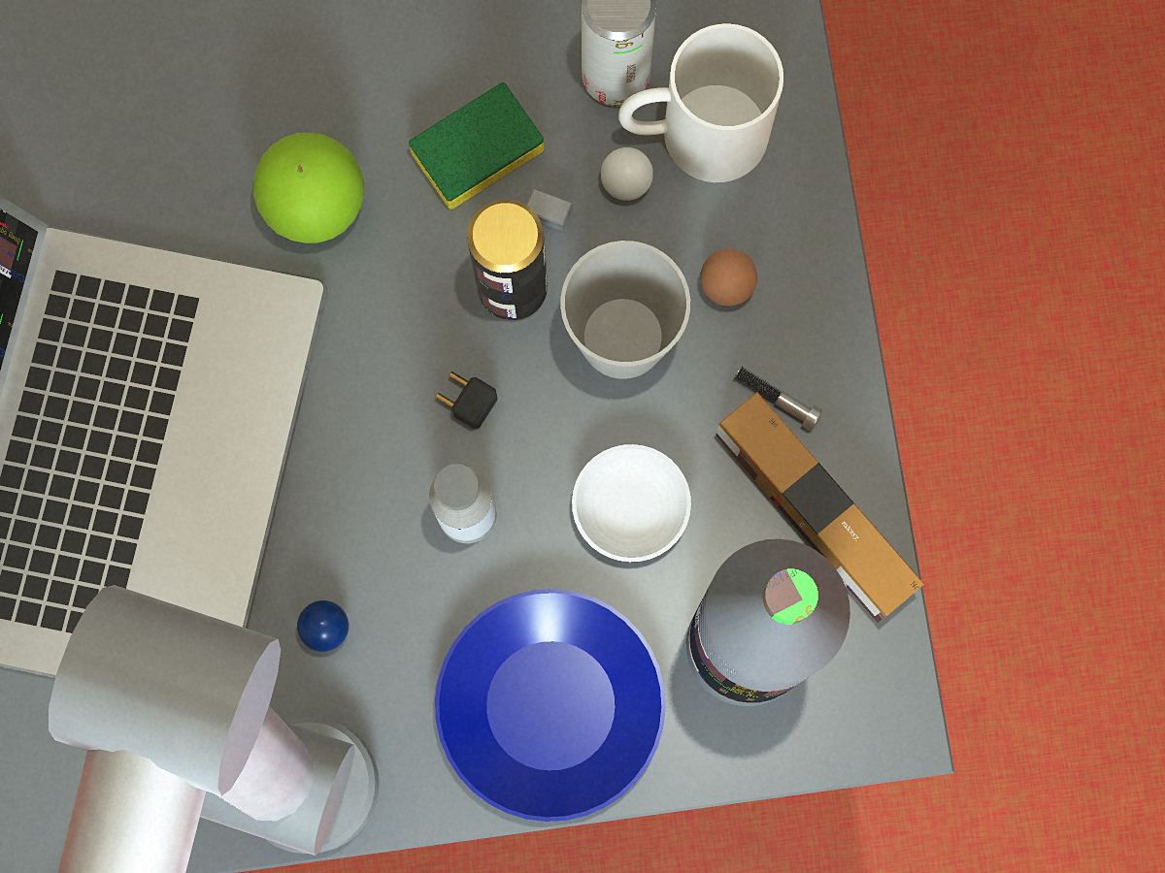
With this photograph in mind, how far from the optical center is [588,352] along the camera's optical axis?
4.335ft

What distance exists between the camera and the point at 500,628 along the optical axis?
1364 millimetres

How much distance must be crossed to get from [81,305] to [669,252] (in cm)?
44.5

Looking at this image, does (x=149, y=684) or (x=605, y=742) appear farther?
(x=605, y=742)

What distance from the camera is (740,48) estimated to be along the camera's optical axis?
138.4cm

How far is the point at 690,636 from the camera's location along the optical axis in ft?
4.31

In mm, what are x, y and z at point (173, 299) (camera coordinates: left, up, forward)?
(307, 103, 1417)

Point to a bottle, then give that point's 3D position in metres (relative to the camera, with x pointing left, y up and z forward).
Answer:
[767, 622], at (-0.107, -0.108, 1.096)

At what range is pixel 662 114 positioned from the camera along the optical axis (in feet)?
4.79

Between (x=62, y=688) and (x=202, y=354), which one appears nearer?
(x=62, y=688)

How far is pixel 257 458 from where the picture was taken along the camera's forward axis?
4.569 feet

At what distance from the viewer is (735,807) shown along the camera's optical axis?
6.632 ft

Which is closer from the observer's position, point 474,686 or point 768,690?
point 768,690

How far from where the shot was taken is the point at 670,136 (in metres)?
1.42

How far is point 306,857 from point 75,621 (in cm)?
24.0

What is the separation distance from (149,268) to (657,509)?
0.42 metres

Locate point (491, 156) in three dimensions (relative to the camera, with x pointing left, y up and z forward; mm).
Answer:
(69, 212, 1425)

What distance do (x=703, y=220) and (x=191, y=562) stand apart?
1.513 ft
